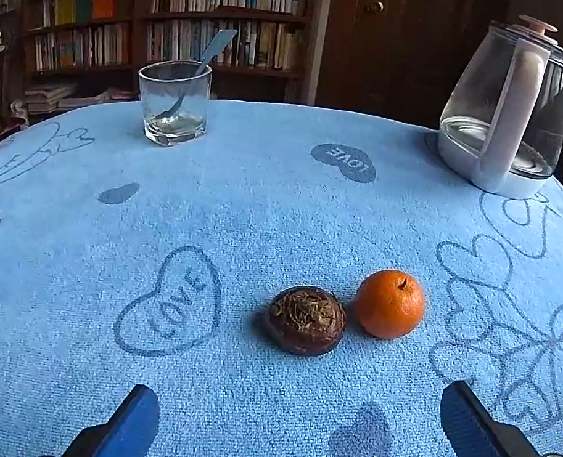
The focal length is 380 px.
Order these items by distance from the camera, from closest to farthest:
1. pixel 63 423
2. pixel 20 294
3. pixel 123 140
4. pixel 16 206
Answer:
pixel 63 423 → pixel 20 294 → pixel 16 206 → pixel 123 140

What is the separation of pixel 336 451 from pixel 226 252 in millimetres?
141

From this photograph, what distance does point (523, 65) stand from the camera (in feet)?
0.869

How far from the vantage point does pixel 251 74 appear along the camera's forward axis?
5.473 feet

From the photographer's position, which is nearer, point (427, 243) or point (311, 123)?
point (427, 243)

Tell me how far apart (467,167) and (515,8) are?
1427 millimetres

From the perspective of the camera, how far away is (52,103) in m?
1.778

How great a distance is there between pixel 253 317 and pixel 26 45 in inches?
93.54

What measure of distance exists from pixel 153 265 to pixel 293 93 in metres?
1.614

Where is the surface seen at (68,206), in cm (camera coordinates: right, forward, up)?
(-16.8, 26.6, 2.2)

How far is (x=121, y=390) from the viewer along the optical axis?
0.158m

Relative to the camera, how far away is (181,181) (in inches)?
12.18

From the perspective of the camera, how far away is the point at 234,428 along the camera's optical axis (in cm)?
15.2

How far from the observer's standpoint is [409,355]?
0.194 metres

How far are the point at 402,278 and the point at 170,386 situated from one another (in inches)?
5.30

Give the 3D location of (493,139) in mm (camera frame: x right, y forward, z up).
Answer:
(195, 309, 90)

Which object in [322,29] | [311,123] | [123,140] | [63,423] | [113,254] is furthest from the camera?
[322,29]

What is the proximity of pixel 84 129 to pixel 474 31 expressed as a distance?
175.3 centimetres

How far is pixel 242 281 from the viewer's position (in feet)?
0.744

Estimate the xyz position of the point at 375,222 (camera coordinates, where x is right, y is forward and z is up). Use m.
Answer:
(0.073, 0.287, 0.005)

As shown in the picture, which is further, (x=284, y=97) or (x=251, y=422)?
(x=284, y=97)

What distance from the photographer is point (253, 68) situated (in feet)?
5.308

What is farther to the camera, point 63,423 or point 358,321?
point 358,321
